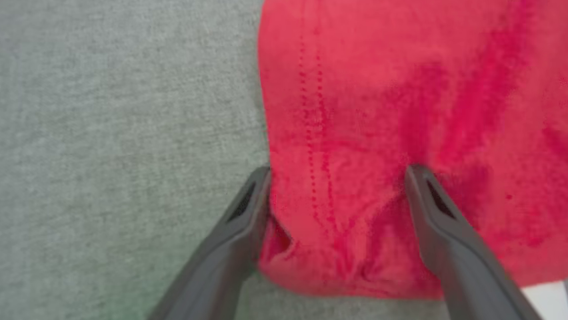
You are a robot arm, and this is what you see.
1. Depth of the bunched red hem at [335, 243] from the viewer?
3.5 in
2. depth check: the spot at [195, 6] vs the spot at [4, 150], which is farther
the spot at [195, 6]
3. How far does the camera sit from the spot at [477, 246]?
2.7 in
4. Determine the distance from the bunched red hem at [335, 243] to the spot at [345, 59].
2.2 in
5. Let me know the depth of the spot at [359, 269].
3.4 in
